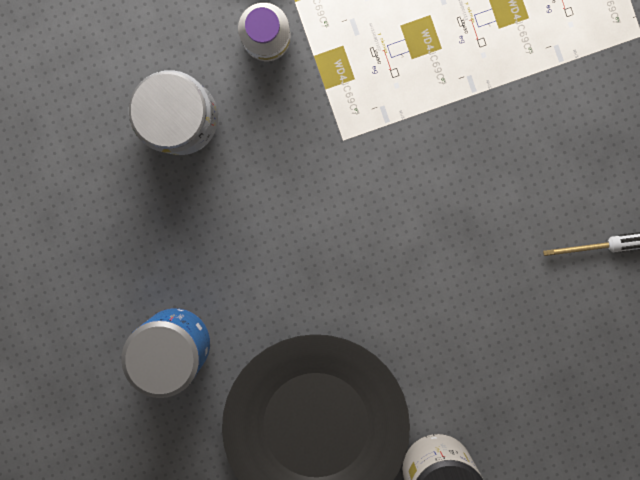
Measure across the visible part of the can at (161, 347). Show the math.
Real size ≈ 6.3 cm
Endpoints: (140, 326), (192, 378)
Size in pixels = √((192 - 140)² + (378 - 326)²) = 74 px
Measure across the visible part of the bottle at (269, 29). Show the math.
Real size ≈ 4.3 cm
Endpoints: (241, 39), (288, 24)
Size in pixels = √((288 - 241)² + (39 - 24)²) = 49 px
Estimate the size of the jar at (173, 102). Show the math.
Real size ≈ 7.2 cm
Endpoints: (173, 70), (173, 153)
Size in pixels = 153 - 70 = 83 px
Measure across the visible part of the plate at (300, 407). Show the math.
Real size ≈ 16.9 cm
Endpoints: (225, 407), (406, 407)
Size in pixels = 406 - 225 = 181 px
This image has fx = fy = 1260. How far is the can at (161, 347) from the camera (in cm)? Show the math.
Distance = focal length × real size / size in pixels = 1260 × 6.3 / 74 = 107.3 cm
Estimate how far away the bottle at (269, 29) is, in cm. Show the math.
Distance = focal length × real size / size in pixels = 1260 × 4.3 / 49 = 110.6 cm
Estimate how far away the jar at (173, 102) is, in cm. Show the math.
Distance = focal length × real size / size in pixels = 1260 × 7.2 / 83 = 109.3 cm
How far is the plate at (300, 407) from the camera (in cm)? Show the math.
Distance = focal length × real size / size in pixels = 1260 × 16.9 / 181 = 117.6 cm
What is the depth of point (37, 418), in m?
1.20
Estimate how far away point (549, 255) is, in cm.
118.2
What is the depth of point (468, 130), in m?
1.19
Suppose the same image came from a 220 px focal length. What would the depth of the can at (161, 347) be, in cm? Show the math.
Distance = focal length × real size / size in pixels = 220 × 6.3 / 74 = 18.7 cm
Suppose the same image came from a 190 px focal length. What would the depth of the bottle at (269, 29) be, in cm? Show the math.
Distance = focal length × real size / size in pixels = 190 × 4.3 / 49 = 16.7 cm
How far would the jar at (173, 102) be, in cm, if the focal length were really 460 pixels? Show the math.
Distance = focal length × real size / size in pixels = 460 × 7.2 / 83 = 39.9 cm
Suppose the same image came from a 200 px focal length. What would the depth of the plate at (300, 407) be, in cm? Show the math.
Distance = focal length × real size / size in pixels = 200 × 16.9 / 181 = 18.7 cm
